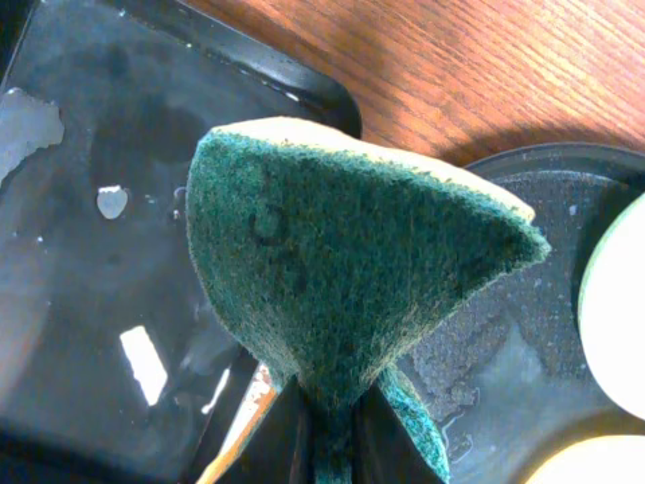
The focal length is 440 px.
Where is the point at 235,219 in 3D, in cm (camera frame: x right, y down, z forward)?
(-1.7, -0.4, 8.8)

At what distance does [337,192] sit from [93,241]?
0.693 feet

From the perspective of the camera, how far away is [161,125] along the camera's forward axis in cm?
24.2

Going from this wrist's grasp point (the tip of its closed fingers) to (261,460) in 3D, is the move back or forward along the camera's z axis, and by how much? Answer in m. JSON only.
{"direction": "back", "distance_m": 0.036}

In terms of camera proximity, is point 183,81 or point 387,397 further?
point 183,81

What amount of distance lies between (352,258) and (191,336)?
205 millimetres

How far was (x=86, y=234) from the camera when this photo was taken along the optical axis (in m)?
0.24

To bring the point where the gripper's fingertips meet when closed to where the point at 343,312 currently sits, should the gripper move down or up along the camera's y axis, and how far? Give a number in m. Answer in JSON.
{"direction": "up", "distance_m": 0.021}

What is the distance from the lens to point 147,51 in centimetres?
23.6

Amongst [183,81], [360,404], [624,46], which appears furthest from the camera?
[624,46]

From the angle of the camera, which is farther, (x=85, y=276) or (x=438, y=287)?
(x=85, y=276)

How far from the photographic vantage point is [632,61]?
28.0 cm

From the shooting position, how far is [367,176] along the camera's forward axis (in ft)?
0.26

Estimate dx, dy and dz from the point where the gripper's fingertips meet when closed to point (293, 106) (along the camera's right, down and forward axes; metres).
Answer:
(-0.018, -0.111, 0.155)

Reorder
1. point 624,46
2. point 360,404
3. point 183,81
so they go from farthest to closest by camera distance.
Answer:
point 624,46 → point 183,81 → point 360,404

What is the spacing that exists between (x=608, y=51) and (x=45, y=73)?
0.34m

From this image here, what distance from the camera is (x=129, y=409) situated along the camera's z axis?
0.852ft

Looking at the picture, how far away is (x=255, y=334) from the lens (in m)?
0.09

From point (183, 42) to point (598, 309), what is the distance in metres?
0.30

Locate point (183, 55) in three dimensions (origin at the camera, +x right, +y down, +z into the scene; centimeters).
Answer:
(-7.6, -10.2, 23.9)

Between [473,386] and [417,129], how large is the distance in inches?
6.78

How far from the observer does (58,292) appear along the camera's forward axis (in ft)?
0.81

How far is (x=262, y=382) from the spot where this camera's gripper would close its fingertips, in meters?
0.18

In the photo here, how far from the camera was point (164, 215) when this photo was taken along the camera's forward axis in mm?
249

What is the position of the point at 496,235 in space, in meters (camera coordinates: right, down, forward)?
(0.032, -0.001, 0.079)

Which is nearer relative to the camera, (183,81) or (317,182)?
(317,182)

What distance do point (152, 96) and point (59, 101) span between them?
1.87 inches
